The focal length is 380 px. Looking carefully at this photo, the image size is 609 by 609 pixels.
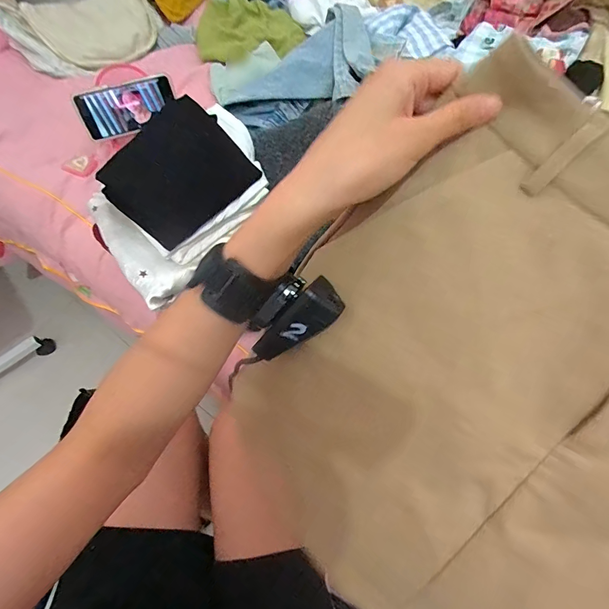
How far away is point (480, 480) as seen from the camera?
239 millimetres

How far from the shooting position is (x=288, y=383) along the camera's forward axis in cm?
30.5

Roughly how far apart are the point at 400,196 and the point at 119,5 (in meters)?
0.918

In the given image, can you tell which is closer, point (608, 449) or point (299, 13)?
point (608, 449)

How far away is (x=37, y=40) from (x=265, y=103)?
514 millimetres

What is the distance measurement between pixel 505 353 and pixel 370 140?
14.7 cm

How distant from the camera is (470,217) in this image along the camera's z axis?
0.733 ft

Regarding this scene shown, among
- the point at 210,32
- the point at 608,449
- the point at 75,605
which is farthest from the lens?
the point at 210,32

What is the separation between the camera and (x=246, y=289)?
0.239 meters

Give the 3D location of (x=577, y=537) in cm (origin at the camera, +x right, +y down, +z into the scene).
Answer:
(16.0, 13.6, 22.0)

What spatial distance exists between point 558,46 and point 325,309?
0.678 metres

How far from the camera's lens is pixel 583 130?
0.669 feet

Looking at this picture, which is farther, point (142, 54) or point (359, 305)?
point (142, 54)

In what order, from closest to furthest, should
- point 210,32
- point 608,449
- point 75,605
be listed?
point 608,449 → point 75,605 → point 210,32

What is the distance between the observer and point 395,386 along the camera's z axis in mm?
255

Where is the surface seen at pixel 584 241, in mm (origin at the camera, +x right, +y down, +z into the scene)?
(155, -35, 209)

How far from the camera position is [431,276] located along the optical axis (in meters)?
0.230

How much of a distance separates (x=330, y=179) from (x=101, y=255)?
560 mm

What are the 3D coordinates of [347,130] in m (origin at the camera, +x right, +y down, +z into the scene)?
(0.024, -0.097, 0.211)

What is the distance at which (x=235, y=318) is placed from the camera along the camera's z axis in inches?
9.76

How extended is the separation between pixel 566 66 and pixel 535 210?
58.2 centimetres

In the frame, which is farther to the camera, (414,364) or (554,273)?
(414,364)

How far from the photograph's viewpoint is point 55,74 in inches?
32.13
